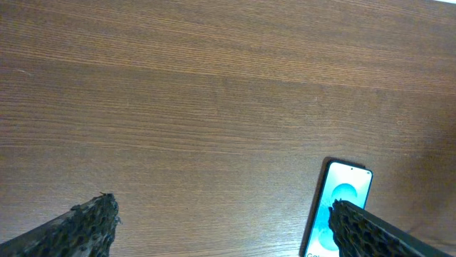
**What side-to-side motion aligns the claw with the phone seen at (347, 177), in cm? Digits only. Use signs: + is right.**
+17.8

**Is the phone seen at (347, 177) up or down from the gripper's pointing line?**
down

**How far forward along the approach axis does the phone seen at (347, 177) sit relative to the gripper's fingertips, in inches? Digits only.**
8.1

